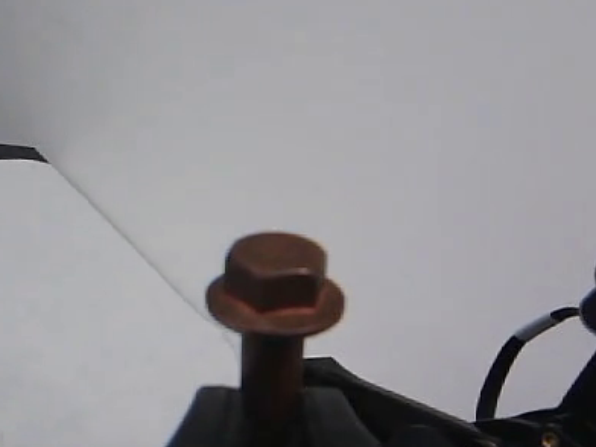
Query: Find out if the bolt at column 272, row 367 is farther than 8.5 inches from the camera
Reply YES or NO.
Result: NO.
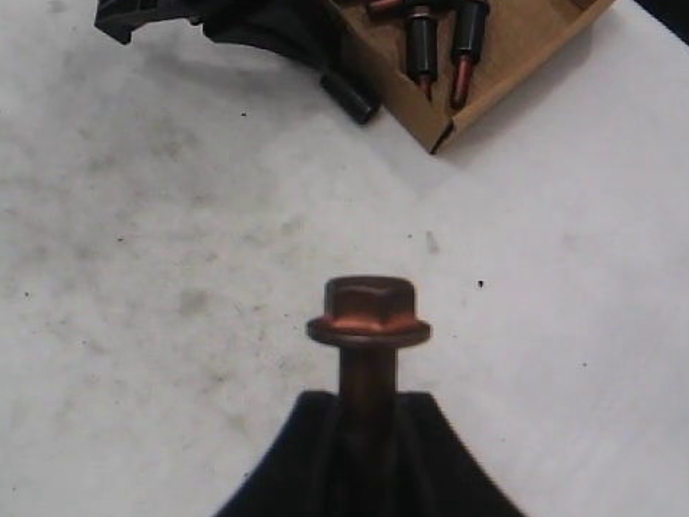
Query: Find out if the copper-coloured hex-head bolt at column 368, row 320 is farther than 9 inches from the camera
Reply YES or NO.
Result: NO.
